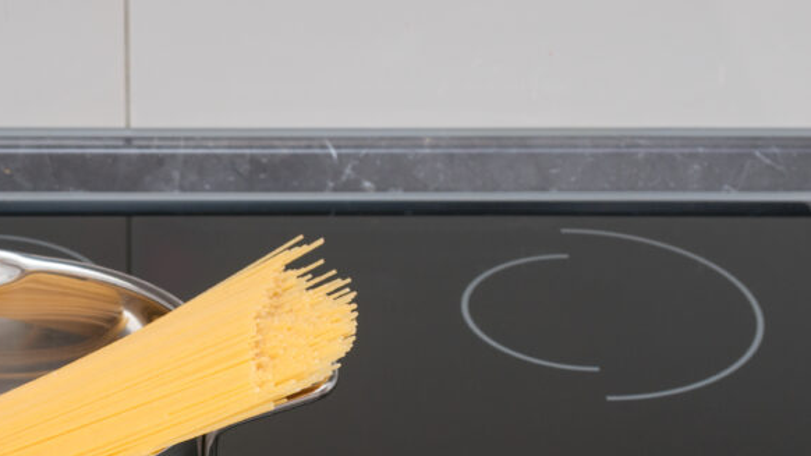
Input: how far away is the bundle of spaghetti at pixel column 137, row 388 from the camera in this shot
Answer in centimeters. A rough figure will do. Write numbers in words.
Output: eighty-four centimetres
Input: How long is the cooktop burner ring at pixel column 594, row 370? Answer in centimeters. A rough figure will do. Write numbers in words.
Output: sixteen centimetres
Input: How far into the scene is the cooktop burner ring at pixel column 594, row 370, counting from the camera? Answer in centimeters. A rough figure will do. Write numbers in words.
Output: one hundred eight centimetres
